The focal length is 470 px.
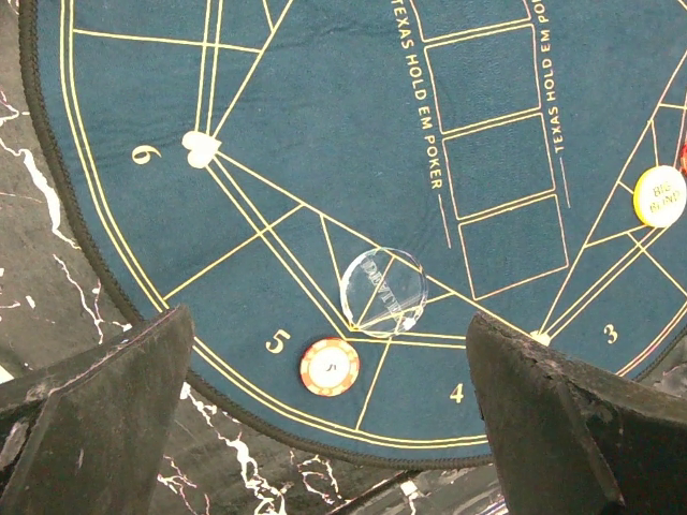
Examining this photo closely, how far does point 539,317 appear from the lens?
1.220 feet

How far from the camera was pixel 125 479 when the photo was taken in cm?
10.2

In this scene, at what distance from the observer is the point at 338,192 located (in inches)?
12.40

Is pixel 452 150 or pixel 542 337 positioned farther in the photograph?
pixel 542 337

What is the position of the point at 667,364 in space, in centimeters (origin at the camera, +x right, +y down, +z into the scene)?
(29.5, 9.7, 42.5)

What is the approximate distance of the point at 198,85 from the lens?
28.3cm

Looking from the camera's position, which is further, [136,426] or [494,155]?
[494,155]

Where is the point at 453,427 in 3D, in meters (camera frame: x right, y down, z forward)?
(0.086, 0.133, 0.362)

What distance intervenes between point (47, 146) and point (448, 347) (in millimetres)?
297

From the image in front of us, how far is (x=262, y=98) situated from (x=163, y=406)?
0.221 meters

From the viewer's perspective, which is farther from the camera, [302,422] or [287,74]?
[302,422]

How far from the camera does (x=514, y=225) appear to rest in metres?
0.356

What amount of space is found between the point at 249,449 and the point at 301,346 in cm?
8.3

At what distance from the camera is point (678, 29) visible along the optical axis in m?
0.377

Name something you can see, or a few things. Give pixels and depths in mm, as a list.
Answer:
- blue mat (316, 129): 306 mm

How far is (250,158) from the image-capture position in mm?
297

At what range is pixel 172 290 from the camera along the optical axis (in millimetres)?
292

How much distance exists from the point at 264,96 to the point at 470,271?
7.59 inches
